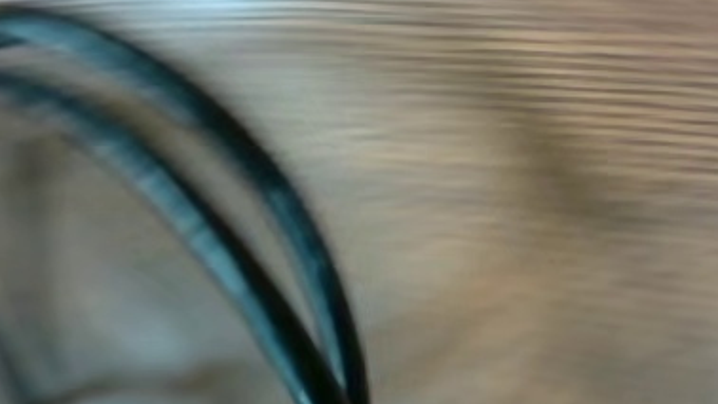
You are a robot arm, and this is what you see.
Estimate how far from the lens point (166,91) is. around 13.4 cm
Estimate how far from the lens point (682,48) is. around 9.9 cm
Estimate how far from the lens point (453,370) is. around 13.0 cm
Estimate how far from the lens point (44,209) is. around 15.7 cm
